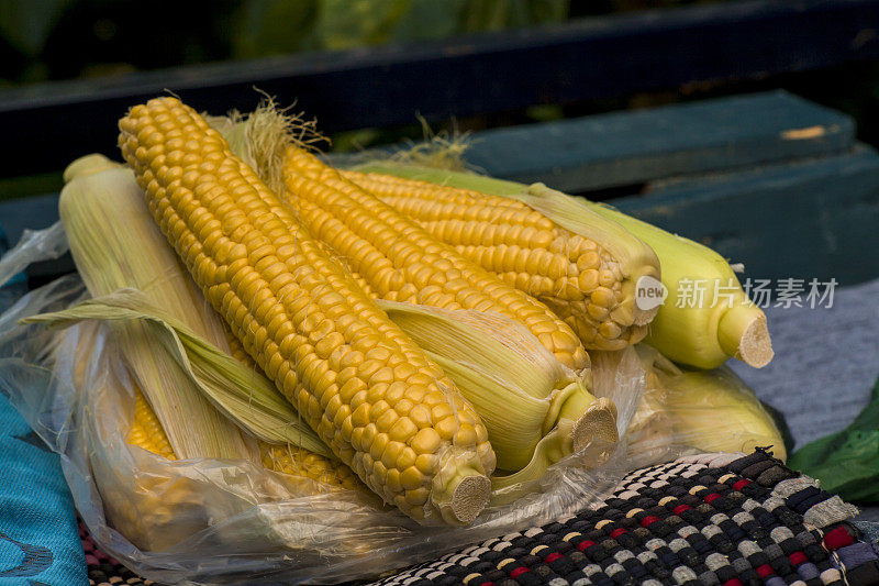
The camera is separated from point x=601, y=327 by 44.4 cm.
Along the camera's viewing axis, the green painted wood plank at x=661, y=141 is 68.9 cm out.
The scene depth at point x=470, y=59 is 68.8 cm.
distance from the green painted wood plank at x=661, y=141 to point x=601, y=327 is roughly 26.9 cm
